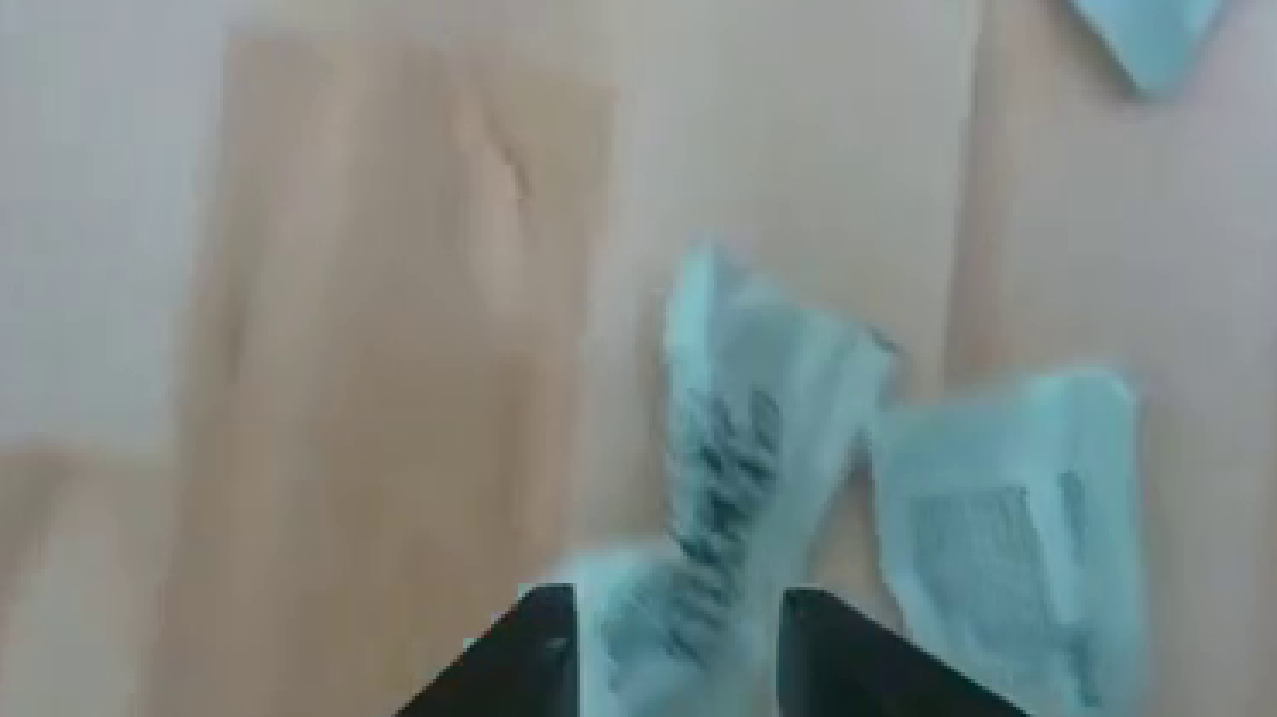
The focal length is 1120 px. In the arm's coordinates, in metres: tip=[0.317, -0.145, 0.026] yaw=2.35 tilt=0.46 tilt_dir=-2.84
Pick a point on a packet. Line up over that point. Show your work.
Packet: pixel (708, 516)
Going straight down, the gripper lands at: (645, 621)
Error right in the picture ≈ 0.007 m
Error up in the picture ≈ 0.011 m
Picture right, in the arm's axes = (cos(yaw), sin(yaw)) = (cos(2.35), sin(2.35)) = (-0.703, 0.711)
Picture up, in the arm's axes = (-sin(yaw), cos(yaw)) = (-0.711, -0.703)
Move = error right · picture right + error up · picture up = 0.007 · (-0.703, 0.711) + 0.011 · (-0.711, -0.703) = (-0.013, -0.003) m
Goal = tip + move = (0.317, -0.145) + (-0.013, -0.003) = (0.304, -0.148) m
Length of the move = √((-0.013)² + (-0.003)²) = 0.013 m
Lined up before the move (within 0.02 m)? 0.013 < 0.02, so yes
